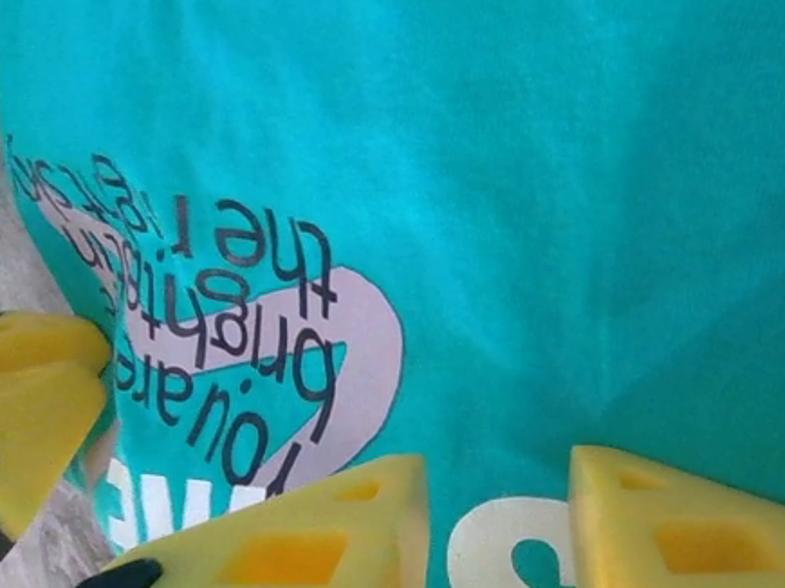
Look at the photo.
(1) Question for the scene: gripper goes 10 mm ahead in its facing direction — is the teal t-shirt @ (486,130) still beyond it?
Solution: Yes.
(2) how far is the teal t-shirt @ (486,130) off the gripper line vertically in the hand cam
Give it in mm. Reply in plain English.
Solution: Offset is 39 mm up.
